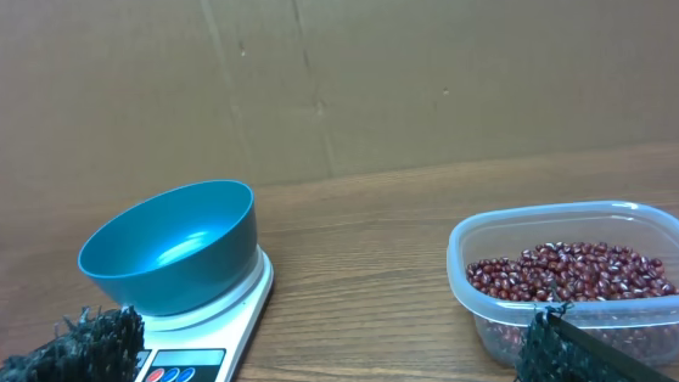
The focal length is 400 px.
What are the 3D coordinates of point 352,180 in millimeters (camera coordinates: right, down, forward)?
(20, -17, 630)

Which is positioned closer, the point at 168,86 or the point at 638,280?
the point at 638,280

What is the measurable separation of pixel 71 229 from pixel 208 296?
0.502 metres

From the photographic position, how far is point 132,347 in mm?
90

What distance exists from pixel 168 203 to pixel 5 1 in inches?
20.14

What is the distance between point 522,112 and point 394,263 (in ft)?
1.012

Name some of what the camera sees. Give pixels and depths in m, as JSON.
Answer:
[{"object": "brown cardboard wall", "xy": [438, 68], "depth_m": 0.554}]

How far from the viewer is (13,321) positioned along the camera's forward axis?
0.467m

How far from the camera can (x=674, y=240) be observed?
0.888 ft

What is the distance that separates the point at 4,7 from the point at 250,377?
2.396 ft

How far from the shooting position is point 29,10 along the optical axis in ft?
2.067

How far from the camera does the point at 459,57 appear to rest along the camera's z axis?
54.2 cm

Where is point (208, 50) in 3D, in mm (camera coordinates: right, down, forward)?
(-202, -218, 606)

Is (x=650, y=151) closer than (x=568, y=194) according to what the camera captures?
No

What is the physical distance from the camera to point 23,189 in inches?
31.95

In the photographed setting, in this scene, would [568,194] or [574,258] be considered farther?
[568,194]

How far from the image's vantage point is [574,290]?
0.269 meters

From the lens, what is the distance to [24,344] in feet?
1.392
